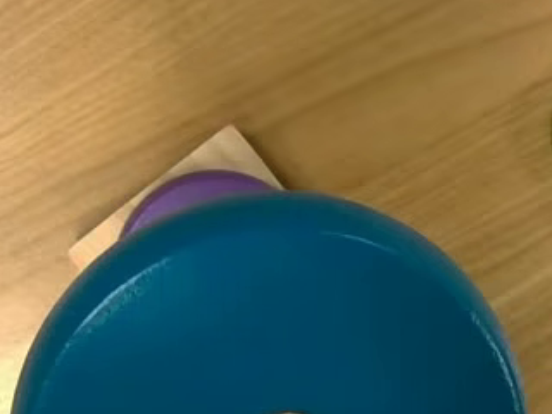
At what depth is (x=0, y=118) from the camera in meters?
0.275

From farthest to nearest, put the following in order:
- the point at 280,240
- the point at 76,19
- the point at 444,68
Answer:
1. the point at 444,68
2. the point at 76,19
3. the point at 280,240

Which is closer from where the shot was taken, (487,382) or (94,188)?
(487,382)

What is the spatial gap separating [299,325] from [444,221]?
0.784 ft

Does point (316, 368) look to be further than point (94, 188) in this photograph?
No

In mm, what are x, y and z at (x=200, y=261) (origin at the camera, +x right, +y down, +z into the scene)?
(-8, 6, 74)

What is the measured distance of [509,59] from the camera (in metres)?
0.307

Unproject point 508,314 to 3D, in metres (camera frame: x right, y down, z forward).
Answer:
(0.107, 0.050, 0.311)

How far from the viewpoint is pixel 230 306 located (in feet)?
0.248

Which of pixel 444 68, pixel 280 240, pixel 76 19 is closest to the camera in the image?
pixel 280 240

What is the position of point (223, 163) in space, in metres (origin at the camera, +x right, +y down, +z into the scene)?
(-0.022, -0.018, 0.281)

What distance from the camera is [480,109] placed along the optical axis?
0.306m

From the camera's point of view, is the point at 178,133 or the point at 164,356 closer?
the point at 164,356

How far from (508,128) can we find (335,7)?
95 millimetres

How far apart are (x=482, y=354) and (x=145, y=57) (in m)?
0.233

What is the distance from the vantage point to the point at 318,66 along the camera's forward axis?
0.294 metres

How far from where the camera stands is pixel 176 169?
0.282 meters

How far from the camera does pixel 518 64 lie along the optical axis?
1.010 ft

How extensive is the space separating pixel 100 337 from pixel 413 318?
3.6cm

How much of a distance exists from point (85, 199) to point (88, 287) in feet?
0.701

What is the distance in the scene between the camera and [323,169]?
0.971 ft

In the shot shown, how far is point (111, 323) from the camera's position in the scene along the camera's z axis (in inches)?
2.92
